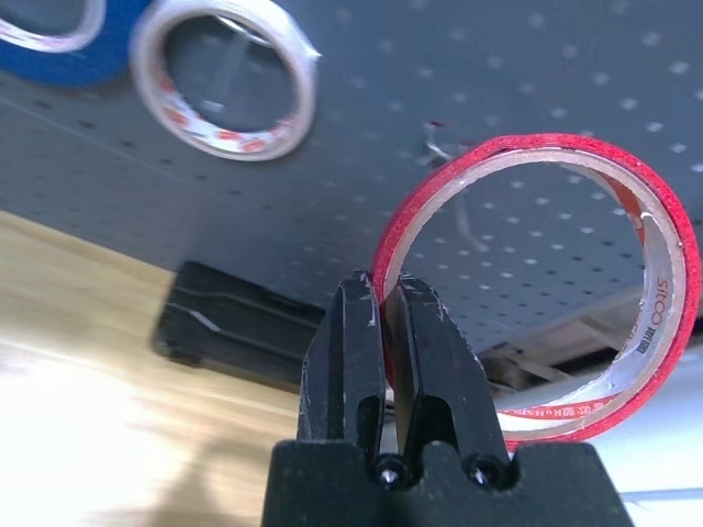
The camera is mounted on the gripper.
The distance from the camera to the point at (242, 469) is 36 centimetres.
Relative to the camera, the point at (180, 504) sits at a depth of 33 centimetres.
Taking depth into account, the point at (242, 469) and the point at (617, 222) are 35 centimetres apart.
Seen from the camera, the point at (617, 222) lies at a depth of 30 centimetres.
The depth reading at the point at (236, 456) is 37 centimetres.
